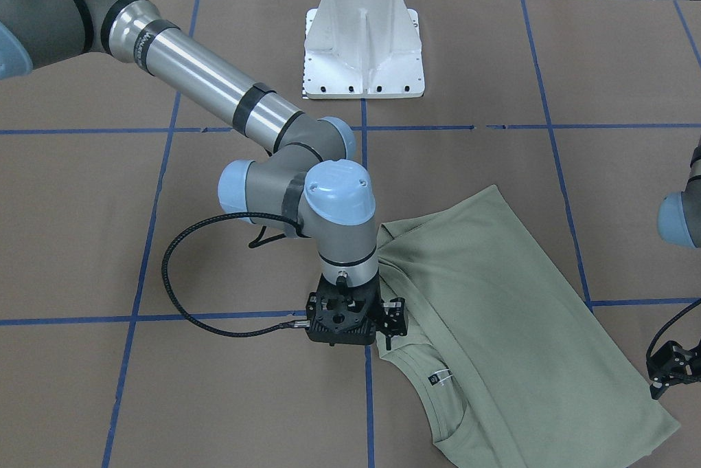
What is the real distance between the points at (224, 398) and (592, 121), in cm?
91.4
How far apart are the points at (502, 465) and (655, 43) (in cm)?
102.6
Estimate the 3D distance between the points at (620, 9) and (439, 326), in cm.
95.6
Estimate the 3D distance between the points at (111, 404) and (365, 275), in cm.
49.1
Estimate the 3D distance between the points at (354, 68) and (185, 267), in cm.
54.4
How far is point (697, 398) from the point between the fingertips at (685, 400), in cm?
15.2
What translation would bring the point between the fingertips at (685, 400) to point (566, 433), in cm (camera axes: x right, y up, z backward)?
-14.4, -7.6, -7.5
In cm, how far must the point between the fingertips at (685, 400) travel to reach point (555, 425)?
18.9
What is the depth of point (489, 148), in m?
0.998
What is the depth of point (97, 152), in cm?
94.6
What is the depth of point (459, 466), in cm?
73.0
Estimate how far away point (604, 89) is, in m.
1.072
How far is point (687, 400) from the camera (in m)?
0.793
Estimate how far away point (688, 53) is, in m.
1.134
